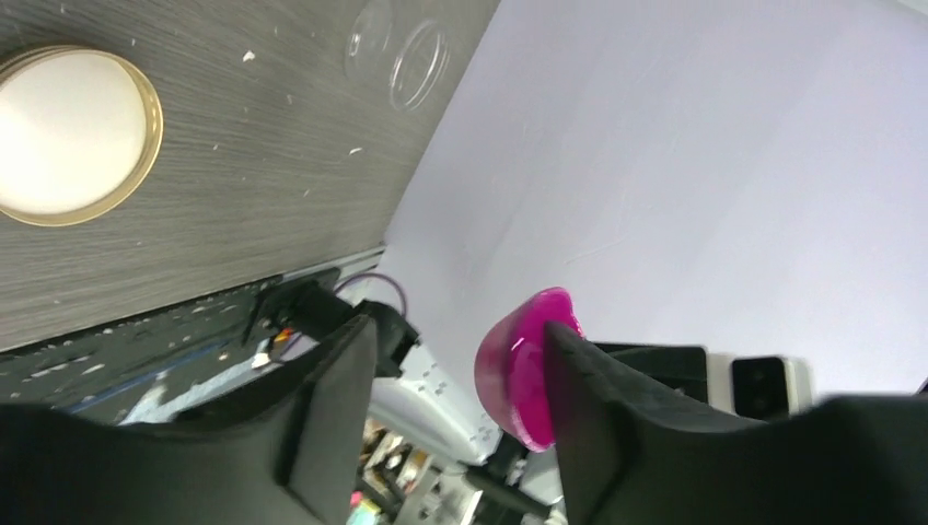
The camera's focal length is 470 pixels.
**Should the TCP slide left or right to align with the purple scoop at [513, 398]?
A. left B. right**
B

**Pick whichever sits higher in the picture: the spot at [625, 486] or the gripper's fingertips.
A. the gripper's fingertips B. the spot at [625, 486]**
A

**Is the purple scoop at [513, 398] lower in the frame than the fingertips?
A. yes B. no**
A

